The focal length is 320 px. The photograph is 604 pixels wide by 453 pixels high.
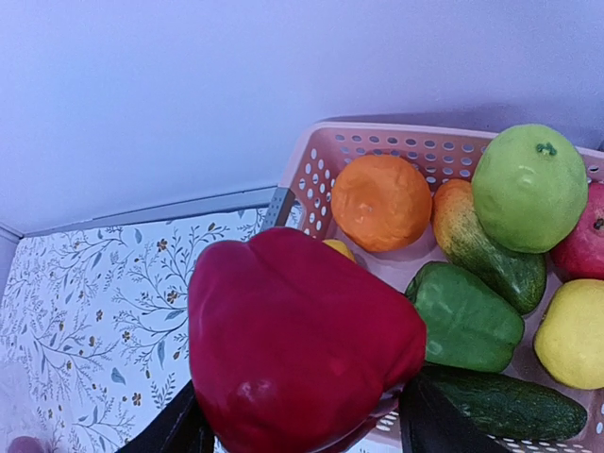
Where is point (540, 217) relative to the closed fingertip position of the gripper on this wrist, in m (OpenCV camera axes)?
(0.125, -0.056, 0.047)

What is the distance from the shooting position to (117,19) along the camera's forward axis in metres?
0.173

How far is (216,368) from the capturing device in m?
0.070

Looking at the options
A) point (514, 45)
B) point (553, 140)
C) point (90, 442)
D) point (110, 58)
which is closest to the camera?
point (553, 140)

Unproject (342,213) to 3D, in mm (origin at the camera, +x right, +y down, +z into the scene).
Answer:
(30, -9, 252)

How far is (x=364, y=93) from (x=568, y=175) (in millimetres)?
163

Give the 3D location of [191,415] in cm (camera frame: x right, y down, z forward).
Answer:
(-2.9, 4.9, 6.9)

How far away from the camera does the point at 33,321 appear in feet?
1.466

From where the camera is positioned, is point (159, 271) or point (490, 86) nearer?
point (490, 86)

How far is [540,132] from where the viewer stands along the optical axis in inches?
5.63

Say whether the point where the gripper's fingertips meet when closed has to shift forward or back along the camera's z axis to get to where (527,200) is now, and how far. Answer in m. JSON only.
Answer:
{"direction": "forward", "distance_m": 0.049}

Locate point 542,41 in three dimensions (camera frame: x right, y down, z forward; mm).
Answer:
(171, -132, 160)

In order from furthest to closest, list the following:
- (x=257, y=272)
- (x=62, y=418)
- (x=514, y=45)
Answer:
(x=62, y=418)
(x=514, y=45)
(x=257, y=272)

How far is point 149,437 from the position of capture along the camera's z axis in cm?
5.7

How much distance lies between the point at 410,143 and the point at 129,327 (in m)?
0.373

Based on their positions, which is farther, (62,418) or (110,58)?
(62,418)

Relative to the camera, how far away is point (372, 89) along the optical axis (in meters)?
0.233

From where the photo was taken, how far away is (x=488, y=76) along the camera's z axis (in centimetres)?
20.3

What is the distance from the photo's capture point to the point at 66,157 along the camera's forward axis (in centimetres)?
32.7

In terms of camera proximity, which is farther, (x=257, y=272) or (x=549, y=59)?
(x=549, y=59)

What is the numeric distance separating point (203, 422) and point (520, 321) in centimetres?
19.6

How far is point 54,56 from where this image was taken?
0.193 meters

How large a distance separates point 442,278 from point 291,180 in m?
0.130

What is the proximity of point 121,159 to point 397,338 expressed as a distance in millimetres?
365

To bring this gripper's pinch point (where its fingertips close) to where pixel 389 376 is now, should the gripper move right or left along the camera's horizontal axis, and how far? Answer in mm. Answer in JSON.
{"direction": "right", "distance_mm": 21}

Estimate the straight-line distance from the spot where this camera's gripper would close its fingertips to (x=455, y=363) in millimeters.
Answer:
131

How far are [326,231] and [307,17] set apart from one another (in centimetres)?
18.2
